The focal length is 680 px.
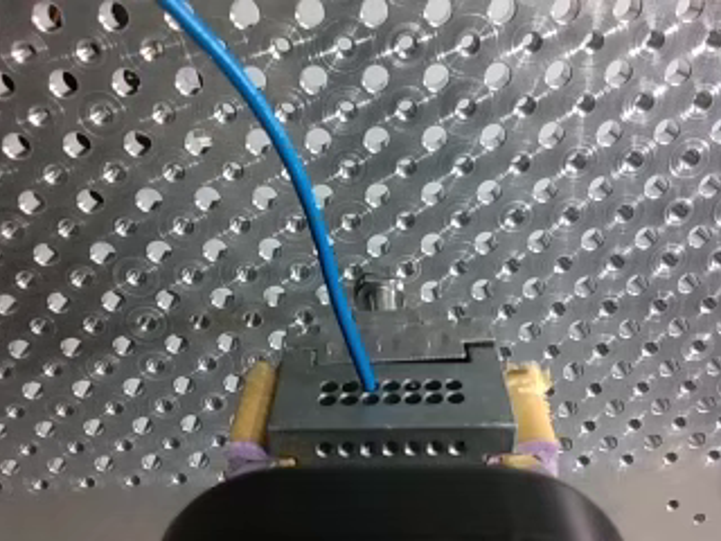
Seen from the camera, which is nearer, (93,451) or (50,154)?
(50,154)

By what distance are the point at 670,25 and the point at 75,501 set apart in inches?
12.14

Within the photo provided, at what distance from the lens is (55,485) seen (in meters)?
0.306

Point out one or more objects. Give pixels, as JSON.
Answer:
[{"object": "blue cable", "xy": [291, 170]}, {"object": "dark grey connector", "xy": [402, 420]}]

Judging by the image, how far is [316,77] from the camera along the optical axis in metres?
0.232

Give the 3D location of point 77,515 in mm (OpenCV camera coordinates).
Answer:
(-129, 112, 313)

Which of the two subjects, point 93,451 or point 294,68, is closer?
point 294,68

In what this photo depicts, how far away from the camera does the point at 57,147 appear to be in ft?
0.793

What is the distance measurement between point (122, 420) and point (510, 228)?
0.591 feet

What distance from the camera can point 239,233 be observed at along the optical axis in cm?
25.7

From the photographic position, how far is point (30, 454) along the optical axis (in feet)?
0.979

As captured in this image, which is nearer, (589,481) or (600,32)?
(600,32)

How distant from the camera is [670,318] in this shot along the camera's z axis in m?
0.274

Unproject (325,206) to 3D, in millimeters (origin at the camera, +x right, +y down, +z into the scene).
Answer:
(-13, -24, 252)

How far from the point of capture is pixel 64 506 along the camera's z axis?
311mm

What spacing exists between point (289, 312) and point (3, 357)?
0.116m

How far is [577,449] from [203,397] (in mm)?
168

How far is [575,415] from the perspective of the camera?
0.970 feet
